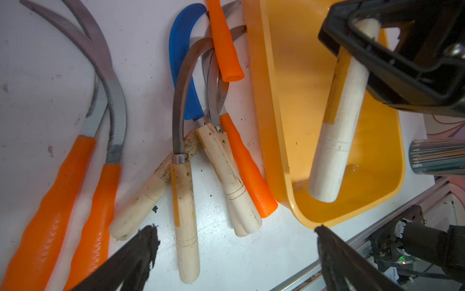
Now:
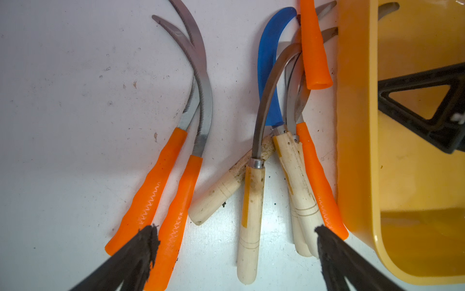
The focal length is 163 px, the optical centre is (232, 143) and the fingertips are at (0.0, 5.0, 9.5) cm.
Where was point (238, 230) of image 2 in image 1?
[175, 231]
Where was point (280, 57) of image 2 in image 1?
[191, 51]
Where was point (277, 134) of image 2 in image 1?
[198, 127]
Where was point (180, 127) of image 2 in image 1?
[84, 134]
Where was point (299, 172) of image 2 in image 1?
[223, 159]
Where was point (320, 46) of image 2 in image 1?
[229, 40]
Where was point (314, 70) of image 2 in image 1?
[226, 63]
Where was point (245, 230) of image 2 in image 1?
[179, 230]
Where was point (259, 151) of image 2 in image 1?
[182, 146]
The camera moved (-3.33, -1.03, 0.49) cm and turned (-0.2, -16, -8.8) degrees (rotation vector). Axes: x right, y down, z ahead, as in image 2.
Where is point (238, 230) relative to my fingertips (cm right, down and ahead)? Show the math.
In image 1: (175, 231)
Lens distortion: small
Corrected for the turn = (175, 231) rotated by (0.2, 16, 8.8) degrees = (211, 219)
Parallax in x = 211 - 238 = -27 px
Pixels from centre = 211 - 232 = -21 px
Depth = (focal length * move right - pixels from centre * move ahead) / parallax = (163 * (-3.33) - (-21) * 0.49) / (-27) = (-542.79 - (-10.29)) / (-27) = -532.5 / (-27) = 19.7 cm
Right of the camera: about 0.7 cm
Down from the camera: about 9.9 cm
Offset = (right, down, depth) - fingertips = (0.7, 9.9, 19.7) - (0.0, 5.0, 9.5) = (0.7, 4.9, 10.2) cm
If I closed now, would that point be between the fingertips? no
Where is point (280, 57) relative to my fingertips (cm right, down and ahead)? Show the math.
In image 1: (191, 51)
Lens distortion: small
Corrected for the turn = (191, 51) rotated by (0.2, 16, 8.8) degrees = (251, 50)
Parallax in x = 251 - 280 = -29 px
Pixels from centre = 251 - 232 = 19 px
Depth = (focal length * move right - pixels from centre * move ahead) / parallax = (163 * (-3.33) - 19 * 0.49) / (-29) = (-542.79 - 9.31) / (-29) = -552.1 / (-29) = 19.0 cm
Right of the camera: about 5.6 cm
Down from the camera: about -9.3 cm
Offset = (right, down, depth) - fingertips = (5.6, -9.3, 19.0) - (0.0, 5.0, 9.5) = (5.6, -14.3, 9.5) cm
If I closed now, would that point be between the fingertips? no
